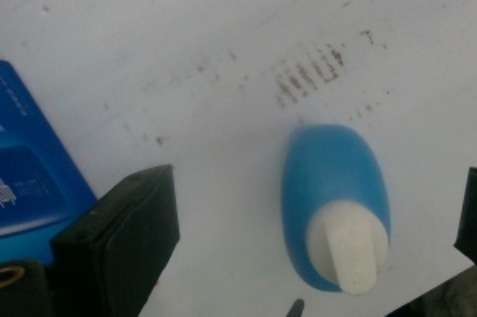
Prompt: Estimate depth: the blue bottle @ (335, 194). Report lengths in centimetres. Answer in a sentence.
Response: Along the camera's viewing axis, the blue bottle @ (335, 194) is 15.4 cm out.

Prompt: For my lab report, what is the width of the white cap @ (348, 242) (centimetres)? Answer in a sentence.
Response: For the white cap @ (348, 242), the width is 3.2 cm.

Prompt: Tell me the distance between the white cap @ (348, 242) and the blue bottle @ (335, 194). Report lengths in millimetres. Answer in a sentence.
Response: Going straight from the white cap @ (348, 242) to the blue bottle @ (335, 194) covers 28 mm.

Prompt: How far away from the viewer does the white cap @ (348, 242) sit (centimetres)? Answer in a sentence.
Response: The white cap @ (348, 242) sits 13.0 cm from the camera.

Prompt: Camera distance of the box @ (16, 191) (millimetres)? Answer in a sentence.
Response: Along the camera's viewing axis, the box @ (16, 191) is 241 mm out.

